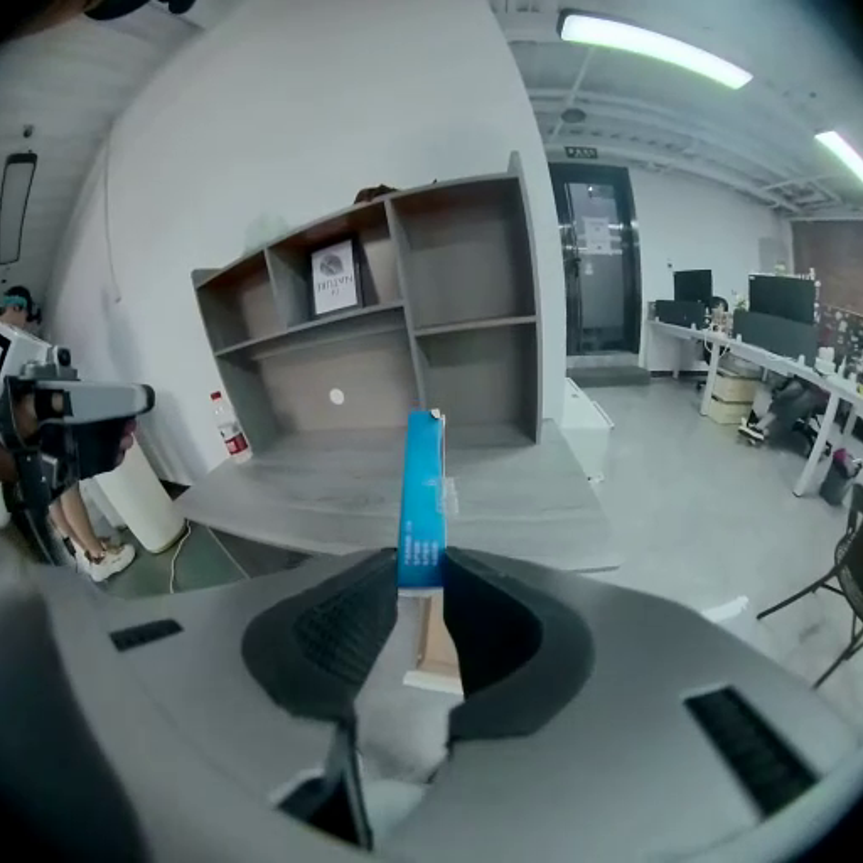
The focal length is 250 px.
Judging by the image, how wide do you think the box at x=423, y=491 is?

21 millimetres

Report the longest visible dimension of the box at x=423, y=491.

90 millimetres

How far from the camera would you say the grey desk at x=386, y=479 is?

521 millimetres

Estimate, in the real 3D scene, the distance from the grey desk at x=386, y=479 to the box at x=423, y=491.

414 millimetres

